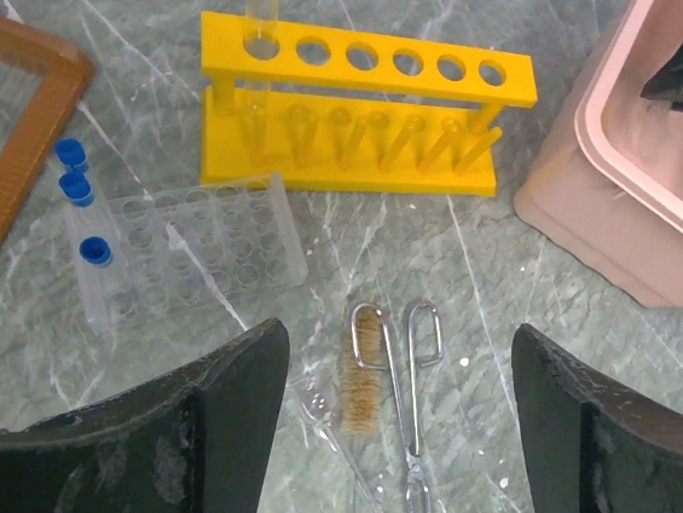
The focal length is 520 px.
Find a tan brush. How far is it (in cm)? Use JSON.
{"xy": [366, 320], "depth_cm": 39.1}
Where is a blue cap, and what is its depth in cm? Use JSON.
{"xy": [96, 253], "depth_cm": 27.0}
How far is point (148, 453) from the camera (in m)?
0.072
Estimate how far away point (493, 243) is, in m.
0.444
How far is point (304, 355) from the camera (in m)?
0.369
